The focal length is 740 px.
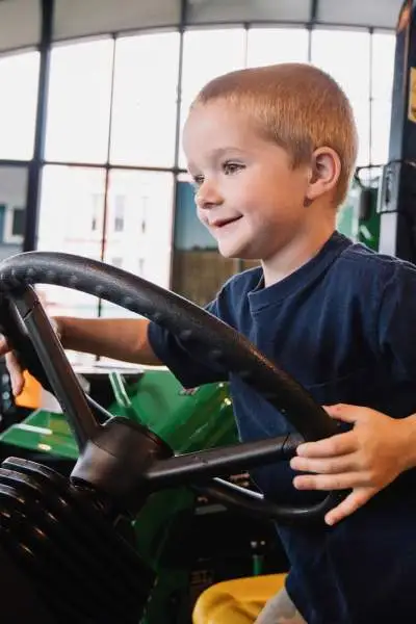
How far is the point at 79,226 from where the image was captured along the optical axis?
666 cm

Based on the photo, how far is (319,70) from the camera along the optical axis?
96cm

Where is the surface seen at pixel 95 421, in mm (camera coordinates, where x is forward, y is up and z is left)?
(765, -114, 117)

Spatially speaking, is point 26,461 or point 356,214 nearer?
point 26,461

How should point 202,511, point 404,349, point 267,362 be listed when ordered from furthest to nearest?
1. point 202,511
2. point 404,349
3. point 267,362

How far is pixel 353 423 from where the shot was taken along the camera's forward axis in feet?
2.21

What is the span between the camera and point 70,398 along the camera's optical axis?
0.77 metres

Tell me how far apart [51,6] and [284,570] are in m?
6.34

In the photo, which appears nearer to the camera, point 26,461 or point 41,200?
point 26,461

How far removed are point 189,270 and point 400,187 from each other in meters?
5.45

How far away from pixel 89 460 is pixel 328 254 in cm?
39

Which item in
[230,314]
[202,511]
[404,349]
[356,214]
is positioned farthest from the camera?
[356,214]

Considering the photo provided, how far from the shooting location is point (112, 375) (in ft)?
5.57

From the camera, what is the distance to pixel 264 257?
95 cm

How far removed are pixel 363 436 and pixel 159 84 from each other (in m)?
6.62

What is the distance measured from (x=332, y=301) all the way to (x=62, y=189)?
617cm

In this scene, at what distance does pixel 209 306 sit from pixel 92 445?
412 mm

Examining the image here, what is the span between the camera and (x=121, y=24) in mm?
6980

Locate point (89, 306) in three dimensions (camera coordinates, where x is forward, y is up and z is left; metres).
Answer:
(6.34, 0.05, 1.01)

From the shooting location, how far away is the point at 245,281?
42.8 inches

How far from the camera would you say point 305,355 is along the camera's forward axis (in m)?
0.90

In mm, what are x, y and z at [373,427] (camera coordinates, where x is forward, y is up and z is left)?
(659, -103, -148)
